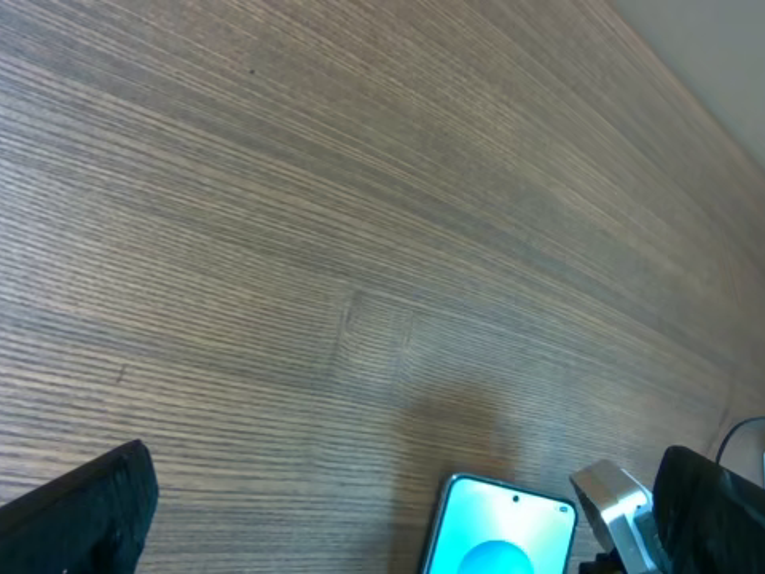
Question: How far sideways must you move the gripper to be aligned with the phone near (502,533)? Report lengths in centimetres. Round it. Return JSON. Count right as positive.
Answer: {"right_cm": 5}

